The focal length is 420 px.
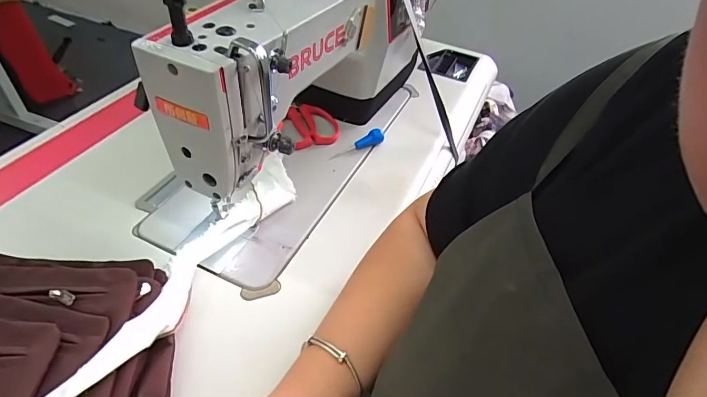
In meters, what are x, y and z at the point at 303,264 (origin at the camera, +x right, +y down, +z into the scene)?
(-0.056, 0.072, 0.468)

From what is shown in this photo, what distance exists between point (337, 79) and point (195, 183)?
0.249 meters

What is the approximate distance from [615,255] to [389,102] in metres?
0.563

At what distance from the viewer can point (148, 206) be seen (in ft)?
1.691

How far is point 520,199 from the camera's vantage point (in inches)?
10.28

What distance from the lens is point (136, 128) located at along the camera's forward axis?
534mm

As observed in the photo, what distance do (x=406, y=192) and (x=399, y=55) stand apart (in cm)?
24.2

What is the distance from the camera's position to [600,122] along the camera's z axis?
233 mm

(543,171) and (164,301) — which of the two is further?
(164,301)

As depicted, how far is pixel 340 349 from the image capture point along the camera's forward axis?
33.8 centimetres

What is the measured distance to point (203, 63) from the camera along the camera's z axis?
1.095 ft

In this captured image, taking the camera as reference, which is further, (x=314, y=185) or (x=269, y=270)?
(x=314, y=185)

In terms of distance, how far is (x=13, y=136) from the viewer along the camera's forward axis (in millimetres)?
1652

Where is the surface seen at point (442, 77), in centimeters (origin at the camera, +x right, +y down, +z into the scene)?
(16.9, -23.2, 80.7)

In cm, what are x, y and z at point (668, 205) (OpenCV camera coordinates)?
(14.2, 0.3, 19.1)

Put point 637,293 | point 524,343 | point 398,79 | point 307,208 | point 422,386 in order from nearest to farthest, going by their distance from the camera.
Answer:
point 637,293 < point 524,343 < point 422,386 < point 307,208 < point 398,79

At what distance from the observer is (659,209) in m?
0.193

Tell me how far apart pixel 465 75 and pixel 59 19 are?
2.388 meters

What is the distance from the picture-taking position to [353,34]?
1.633 feet

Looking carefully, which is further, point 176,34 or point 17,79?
point 17,79

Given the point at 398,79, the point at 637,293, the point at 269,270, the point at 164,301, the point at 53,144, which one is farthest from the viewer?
the point at 398,79

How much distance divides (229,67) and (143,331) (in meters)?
0.231

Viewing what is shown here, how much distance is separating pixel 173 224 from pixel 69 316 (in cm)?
16.5
